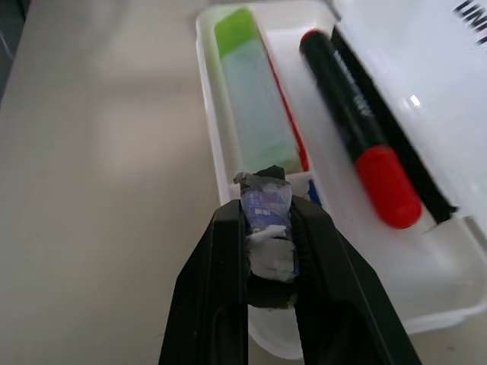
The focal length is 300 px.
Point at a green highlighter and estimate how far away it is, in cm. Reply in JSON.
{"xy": [264, 129], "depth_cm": 14.7}
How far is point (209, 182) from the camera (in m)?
0.150
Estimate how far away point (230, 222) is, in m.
0.075
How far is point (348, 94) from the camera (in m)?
0.160
